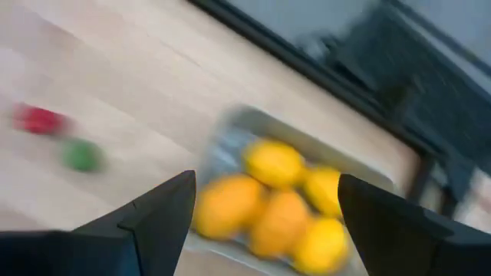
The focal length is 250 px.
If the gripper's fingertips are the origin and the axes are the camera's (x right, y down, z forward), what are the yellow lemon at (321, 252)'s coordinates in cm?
(6.7, 10.0, 14.9)

